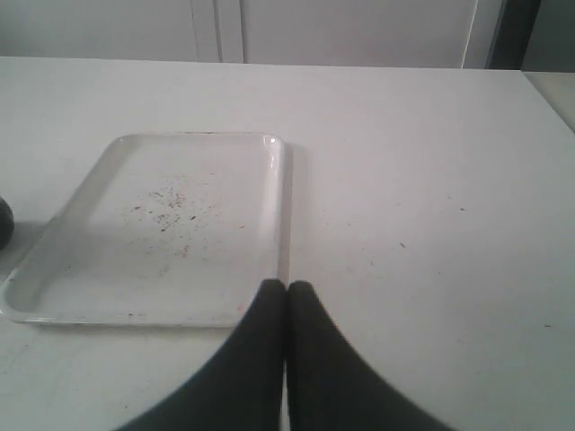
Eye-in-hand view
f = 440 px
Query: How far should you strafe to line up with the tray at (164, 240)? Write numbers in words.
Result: ten centimetres to the left
